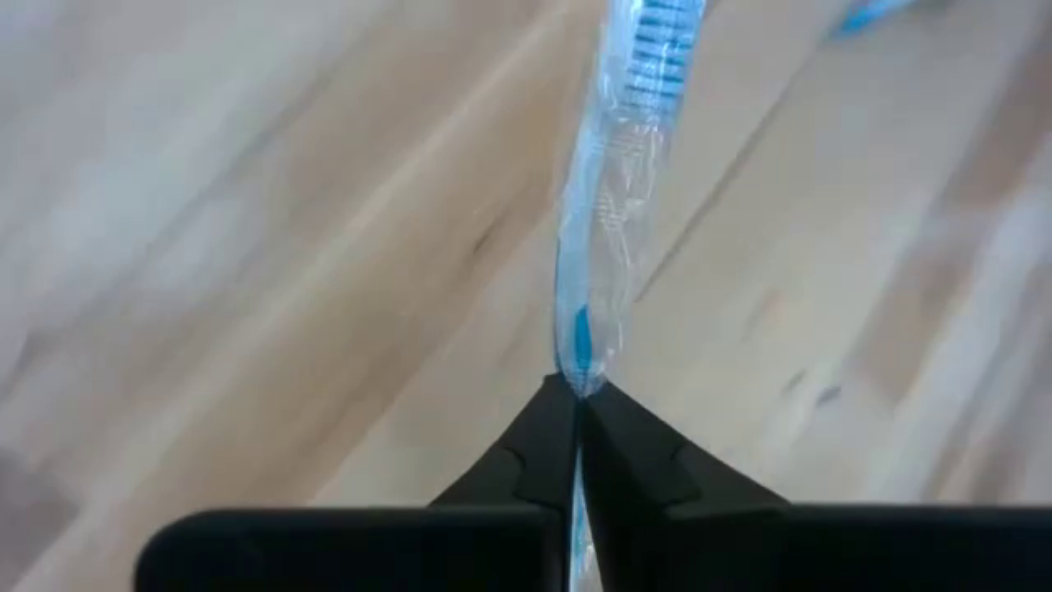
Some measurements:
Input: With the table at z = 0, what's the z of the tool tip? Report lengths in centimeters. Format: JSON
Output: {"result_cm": 6.2}
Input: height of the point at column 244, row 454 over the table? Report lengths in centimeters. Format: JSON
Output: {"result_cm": 0.0}
